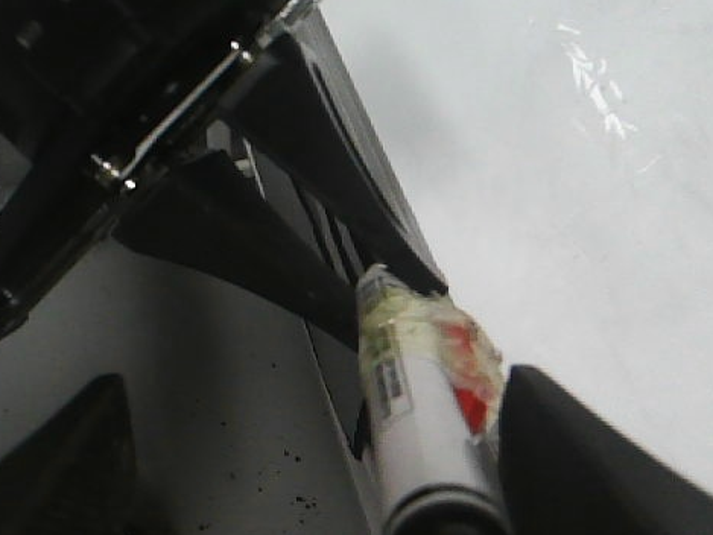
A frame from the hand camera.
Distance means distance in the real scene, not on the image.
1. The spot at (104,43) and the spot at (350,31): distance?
21.9 centimetres
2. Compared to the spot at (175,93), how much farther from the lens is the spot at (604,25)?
11.8 centimetres
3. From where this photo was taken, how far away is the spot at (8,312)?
14.4 centimetres
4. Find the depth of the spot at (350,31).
34.7 centimetres
